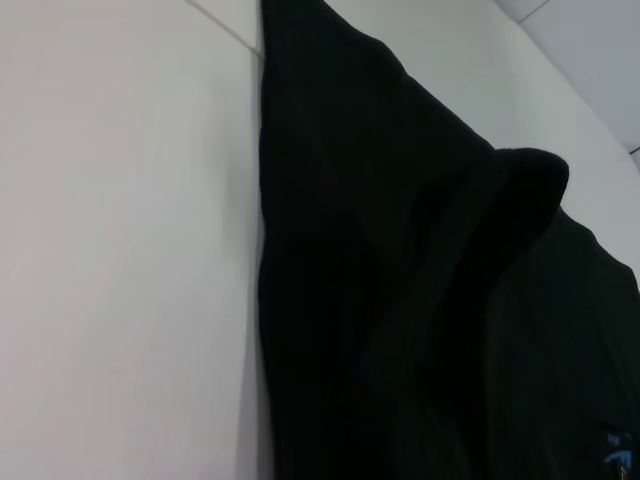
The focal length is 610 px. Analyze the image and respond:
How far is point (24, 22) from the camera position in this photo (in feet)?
0.717

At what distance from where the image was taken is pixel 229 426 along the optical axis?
0.197m

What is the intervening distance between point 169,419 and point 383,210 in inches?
7.20

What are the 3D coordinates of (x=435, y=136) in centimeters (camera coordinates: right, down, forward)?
(8.9, -7.9, 44.6)

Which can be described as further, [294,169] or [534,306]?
[534,306]

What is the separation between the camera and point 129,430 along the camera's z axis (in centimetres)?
17.2

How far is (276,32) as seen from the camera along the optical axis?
34.8 centimetres

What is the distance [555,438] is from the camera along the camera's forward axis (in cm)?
35.6

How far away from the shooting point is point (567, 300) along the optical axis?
1.595ft

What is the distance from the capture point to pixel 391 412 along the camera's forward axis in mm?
240

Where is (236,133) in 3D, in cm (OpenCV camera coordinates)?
(-3.5, -5.1, 28.0)

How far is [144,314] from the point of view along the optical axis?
0.194 meters

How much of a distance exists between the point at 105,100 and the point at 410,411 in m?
0.172

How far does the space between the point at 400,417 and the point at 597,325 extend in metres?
0.330

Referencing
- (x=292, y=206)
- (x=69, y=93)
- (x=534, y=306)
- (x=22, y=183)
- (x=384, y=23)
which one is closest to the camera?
(x=22, y=183)

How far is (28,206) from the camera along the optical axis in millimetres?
183

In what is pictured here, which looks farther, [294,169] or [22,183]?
[294,169]

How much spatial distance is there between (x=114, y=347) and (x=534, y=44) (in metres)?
0.933

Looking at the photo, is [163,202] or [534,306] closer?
[163,202]

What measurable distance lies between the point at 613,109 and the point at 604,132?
4.9 cm

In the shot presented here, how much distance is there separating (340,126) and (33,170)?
0.634 ft

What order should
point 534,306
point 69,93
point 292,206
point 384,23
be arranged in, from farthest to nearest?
point 384,23 > point 534,306 > point 292,206 > point 69,93

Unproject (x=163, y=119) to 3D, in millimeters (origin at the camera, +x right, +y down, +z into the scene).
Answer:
(-60, -50, 247)
